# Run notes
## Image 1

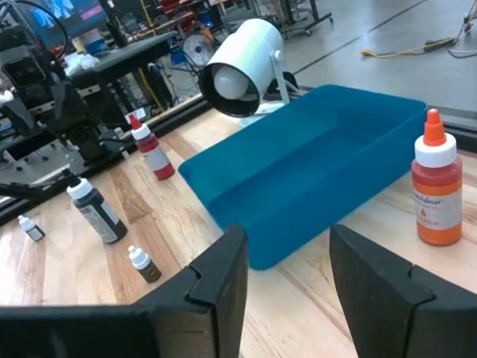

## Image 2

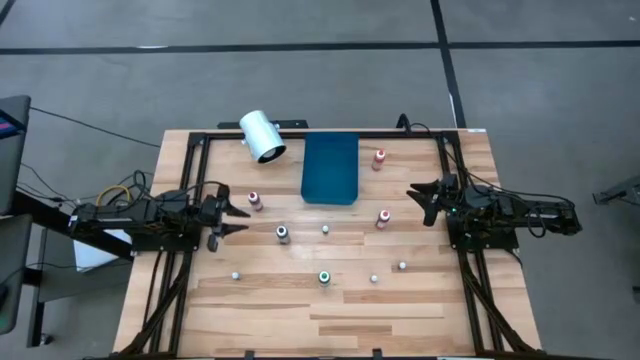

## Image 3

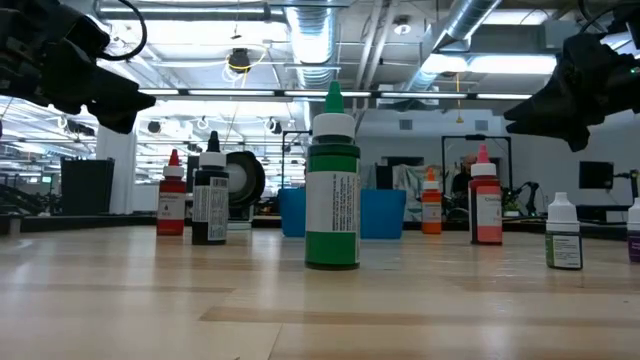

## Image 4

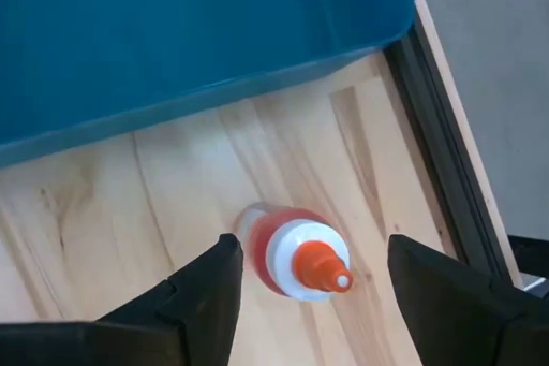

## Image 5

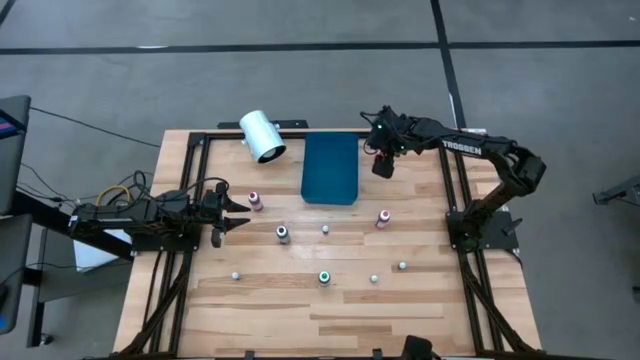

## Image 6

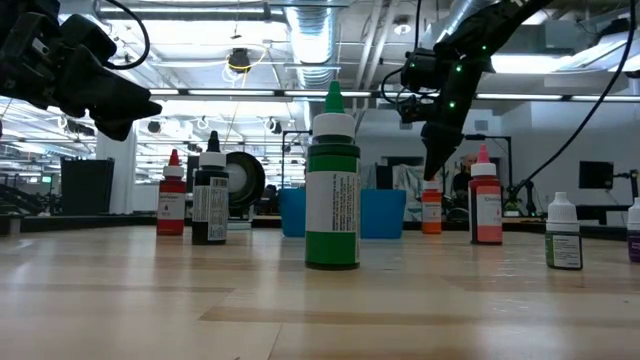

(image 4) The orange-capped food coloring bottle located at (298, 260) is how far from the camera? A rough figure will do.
Its depth is about 0.11 m.

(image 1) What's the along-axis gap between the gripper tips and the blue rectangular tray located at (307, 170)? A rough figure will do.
The blue rectangular tray located at (307, 170) is 0.32 m ahead.

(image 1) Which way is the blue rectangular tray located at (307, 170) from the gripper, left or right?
Right, that's it.

